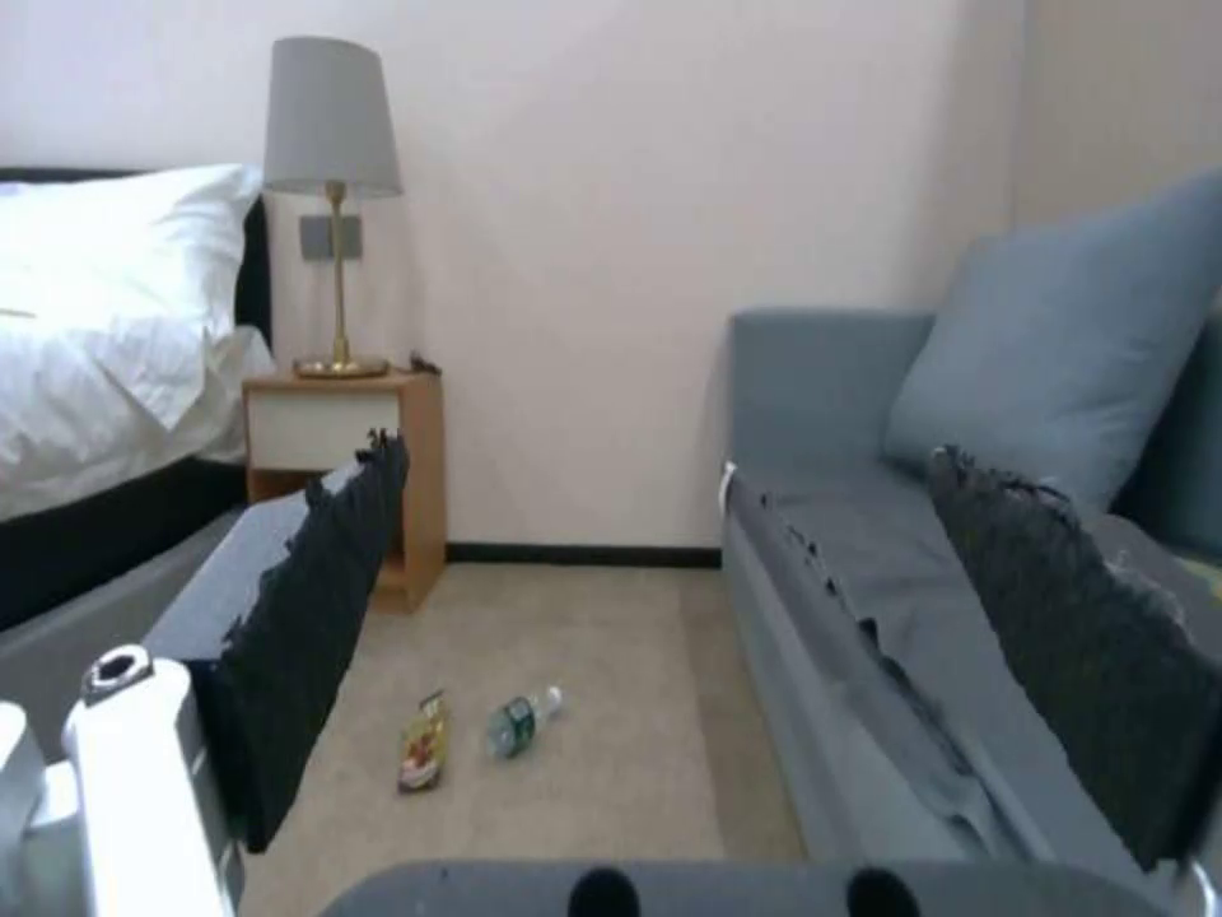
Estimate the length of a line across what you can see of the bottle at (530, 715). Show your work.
Actual size: about 16.5 cm
Edge pixels: (487, 744), (561, 695)
Size in the image = sqrt((561 - 487)^2 + (744 - 695)^2) = 89 px
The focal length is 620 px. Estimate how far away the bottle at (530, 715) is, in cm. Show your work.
Distance = focal length * actual size / size in the image = 620 * 16.5 / 89 = 114.9 cm
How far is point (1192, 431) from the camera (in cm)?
98.1
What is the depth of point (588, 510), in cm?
182.3
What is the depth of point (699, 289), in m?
1.728
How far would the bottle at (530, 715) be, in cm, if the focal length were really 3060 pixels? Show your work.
Distance = focal length * actual size / size in the image = 3060 * 16.5 / 89 = 567.3 cm
